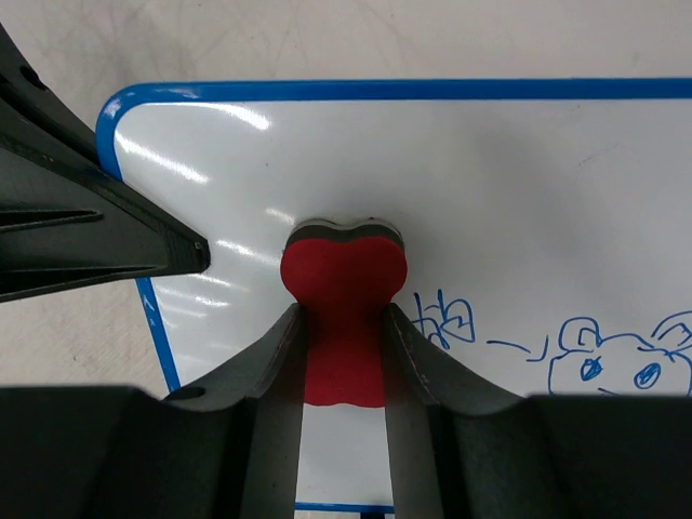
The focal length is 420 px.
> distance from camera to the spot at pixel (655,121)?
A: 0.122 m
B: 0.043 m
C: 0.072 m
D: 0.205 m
A
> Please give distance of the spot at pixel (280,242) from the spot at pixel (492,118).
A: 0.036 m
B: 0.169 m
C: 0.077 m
C
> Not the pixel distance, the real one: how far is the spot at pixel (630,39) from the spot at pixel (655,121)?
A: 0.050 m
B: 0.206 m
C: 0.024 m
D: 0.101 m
B
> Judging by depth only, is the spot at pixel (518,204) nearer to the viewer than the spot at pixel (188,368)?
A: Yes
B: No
A
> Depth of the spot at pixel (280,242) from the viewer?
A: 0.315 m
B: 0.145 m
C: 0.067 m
B
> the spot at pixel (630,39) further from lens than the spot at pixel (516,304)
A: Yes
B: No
A
